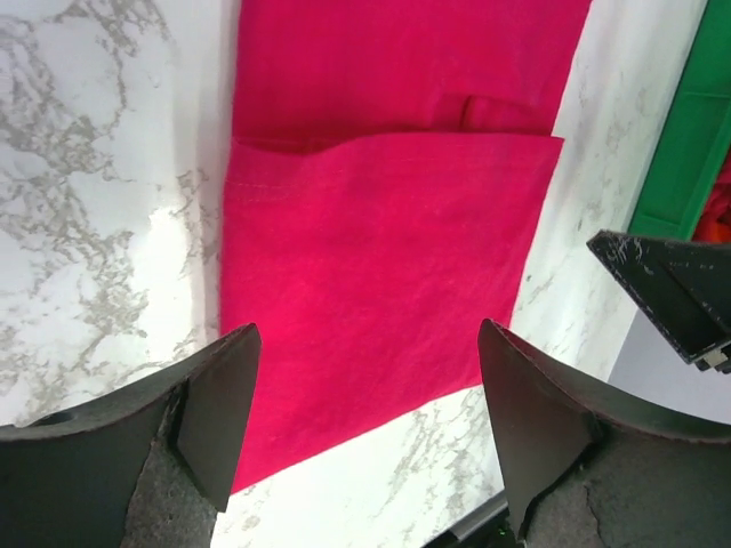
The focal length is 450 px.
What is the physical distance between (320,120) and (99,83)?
0.272 ft

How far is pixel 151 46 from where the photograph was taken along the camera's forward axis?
0.154 metres

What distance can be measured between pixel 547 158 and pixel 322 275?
0.182 metres

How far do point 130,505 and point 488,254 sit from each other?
0.888ft

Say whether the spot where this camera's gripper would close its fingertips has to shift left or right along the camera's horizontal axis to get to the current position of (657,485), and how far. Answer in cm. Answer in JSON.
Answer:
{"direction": "right", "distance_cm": 3.8}

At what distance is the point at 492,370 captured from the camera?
0.424ft

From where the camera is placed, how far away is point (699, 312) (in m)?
0.233

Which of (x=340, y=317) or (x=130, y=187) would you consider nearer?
(x=130, y=187)

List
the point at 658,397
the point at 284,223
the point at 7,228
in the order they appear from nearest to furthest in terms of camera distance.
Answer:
the point at 7,228, the point at 284,223, the point at 658,397

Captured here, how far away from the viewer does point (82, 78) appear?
146 mm

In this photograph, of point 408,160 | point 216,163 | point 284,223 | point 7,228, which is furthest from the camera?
point 408,160

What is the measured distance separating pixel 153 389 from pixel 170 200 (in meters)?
0.111

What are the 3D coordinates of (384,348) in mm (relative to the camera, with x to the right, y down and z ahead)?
(8, 47, 290)

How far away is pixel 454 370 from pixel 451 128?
180mm

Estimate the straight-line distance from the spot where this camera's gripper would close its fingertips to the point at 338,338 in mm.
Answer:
116

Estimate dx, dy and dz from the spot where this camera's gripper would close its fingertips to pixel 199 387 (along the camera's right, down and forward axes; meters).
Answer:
(-0.035, 0.005, -0.054)

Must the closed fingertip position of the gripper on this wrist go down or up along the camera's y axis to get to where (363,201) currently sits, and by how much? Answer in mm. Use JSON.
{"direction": "up", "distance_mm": 55}

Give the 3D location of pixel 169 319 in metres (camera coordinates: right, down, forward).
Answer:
(-0.090, 0.019, 0.197)

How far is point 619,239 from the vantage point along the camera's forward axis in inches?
9.70

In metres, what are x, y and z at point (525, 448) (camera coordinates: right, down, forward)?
(0.035, 0.039, 0.102)

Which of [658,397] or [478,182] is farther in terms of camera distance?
[658,397]

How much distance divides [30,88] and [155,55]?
0.040m

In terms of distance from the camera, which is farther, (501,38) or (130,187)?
(501,38)

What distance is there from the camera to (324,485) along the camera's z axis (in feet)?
1.054

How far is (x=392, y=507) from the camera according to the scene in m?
0.401

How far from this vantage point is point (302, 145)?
0.628 ft

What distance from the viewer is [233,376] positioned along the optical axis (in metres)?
0.118
